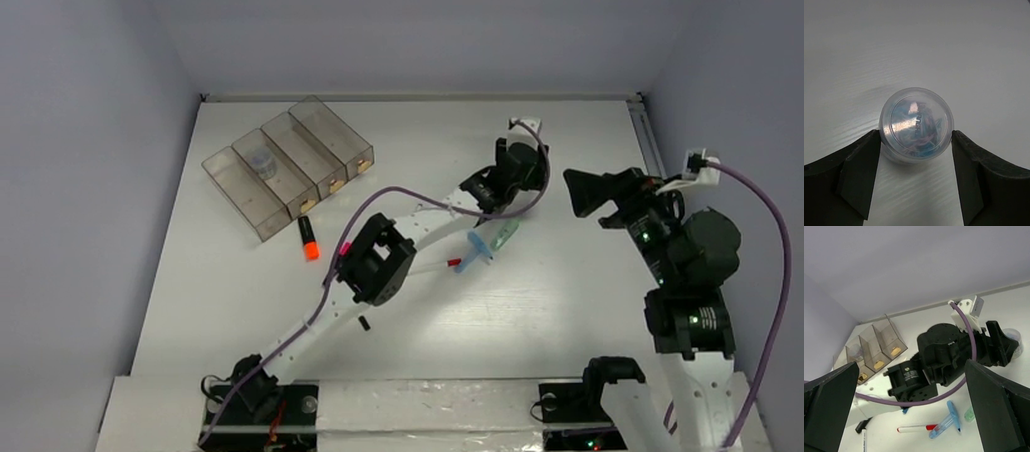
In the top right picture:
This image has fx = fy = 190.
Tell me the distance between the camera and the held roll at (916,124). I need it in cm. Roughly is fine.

14

